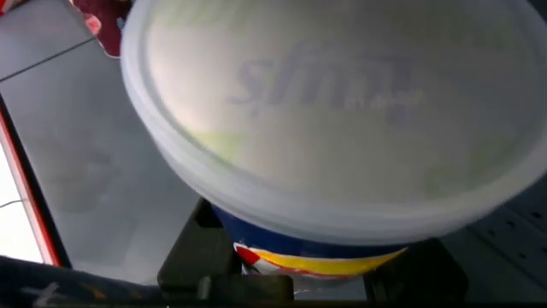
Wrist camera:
[request] Find the real distance, not the image one, between pixel [86, 126] and pixel [28, 168]. I need it in centimetres. Round it. Return JSON.
[reply] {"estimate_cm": 7}
[request] Find the real distance, not the image one, between pixel [106, 84] and pixel [469, 266]. I need it in centimetres. Round it. Return JSON.
[reply] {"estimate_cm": 44}
[request] Find the real distance, not the image one, between pixel [151, 184] and pixel [76, 261]. I need it in centimetres. Round it. Return JSON.
[reply] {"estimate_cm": 9}
[request] Let me know the depth of pixel [86, 126]. I need it in centimetres. Round it. Return JSON.
[reply] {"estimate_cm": 33}
